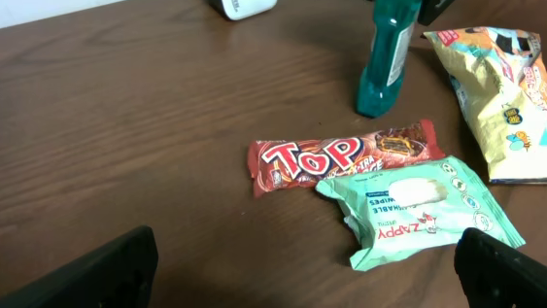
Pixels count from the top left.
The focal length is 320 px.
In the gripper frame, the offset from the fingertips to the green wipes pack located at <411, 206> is 7.5 cm to the right, 6.8 cm down and 10.2 cm forward.
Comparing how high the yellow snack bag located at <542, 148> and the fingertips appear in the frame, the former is higher.
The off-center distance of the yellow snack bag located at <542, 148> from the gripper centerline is 18.6 cm to the right.
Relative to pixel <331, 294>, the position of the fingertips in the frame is higher.
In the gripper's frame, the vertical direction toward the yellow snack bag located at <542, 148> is down.
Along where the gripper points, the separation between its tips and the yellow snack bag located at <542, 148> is 14.3 cm.
